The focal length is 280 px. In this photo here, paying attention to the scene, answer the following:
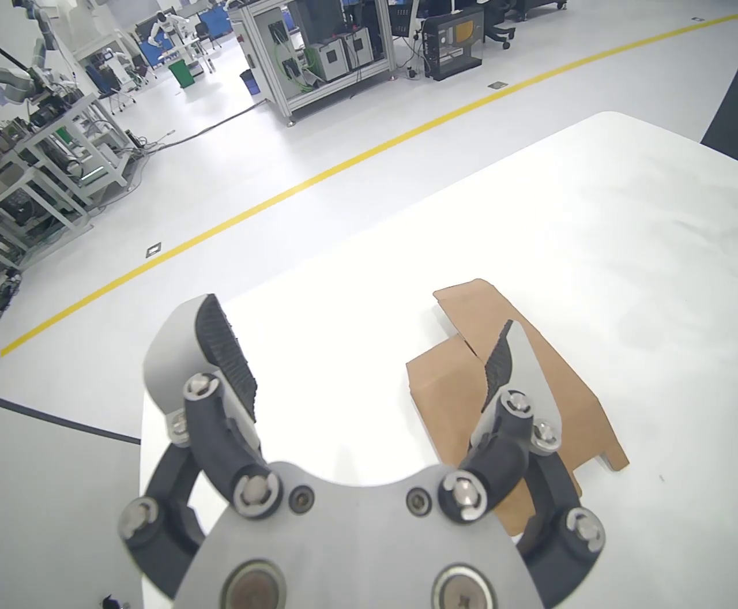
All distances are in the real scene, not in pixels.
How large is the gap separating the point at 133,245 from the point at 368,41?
8.820 feet

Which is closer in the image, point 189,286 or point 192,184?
point 189,286

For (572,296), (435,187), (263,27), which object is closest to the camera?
(572,296)

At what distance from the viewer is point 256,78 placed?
2555 millimetres

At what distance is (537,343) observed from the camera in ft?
0.92

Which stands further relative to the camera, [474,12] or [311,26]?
[311,26]

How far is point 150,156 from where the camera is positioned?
3278mm

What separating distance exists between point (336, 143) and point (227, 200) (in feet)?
3.18

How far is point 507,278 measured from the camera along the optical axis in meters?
0.36

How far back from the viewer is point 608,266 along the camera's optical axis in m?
0.33

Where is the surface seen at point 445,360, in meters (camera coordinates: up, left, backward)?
(-0.055, -0.089, -0.286)

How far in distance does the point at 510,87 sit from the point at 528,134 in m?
0.75

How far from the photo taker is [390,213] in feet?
5.04

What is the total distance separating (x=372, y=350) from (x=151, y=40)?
830.9 centimetres

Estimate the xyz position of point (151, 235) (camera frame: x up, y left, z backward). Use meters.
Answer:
(0.585, 1.672, -2.135)

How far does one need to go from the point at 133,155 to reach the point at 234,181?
2281 millimetres

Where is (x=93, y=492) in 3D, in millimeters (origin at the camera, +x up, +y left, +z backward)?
(-344, 499, -467)

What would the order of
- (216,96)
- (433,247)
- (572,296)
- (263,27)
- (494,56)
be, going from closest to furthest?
(572,296)
(433,247)
(263,27)
(494,56)
(216,96)

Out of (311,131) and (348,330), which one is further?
(311,131)

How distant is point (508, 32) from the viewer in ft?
8.36

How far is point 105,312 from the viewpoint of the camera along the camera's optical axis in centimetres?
173.7

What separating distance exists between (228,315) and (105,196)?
152.53 inches

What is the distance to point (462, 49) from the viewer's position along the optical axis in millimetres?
2292
